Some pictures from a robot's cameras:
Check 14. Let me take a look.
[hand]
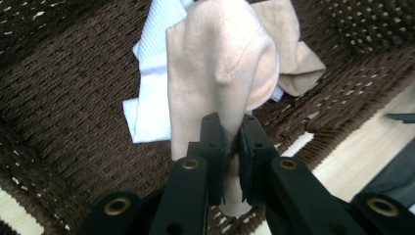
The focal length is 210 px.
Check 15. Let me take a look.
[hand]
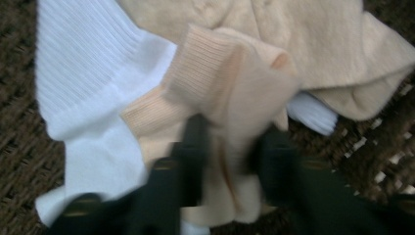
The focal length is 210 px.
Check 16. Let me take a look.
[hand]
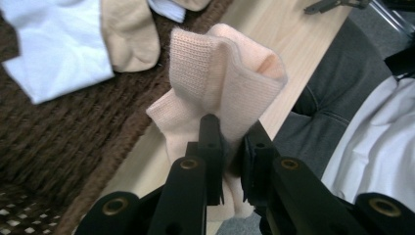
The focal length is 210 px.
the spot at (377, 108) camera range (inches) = 16
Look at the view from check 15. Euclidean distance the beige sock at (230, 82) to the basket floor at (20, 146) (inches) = 5
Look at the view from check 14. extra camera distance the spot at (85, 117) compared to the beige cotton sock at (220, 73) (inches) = 5
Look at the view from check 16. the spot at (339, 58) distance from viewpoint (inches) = 17
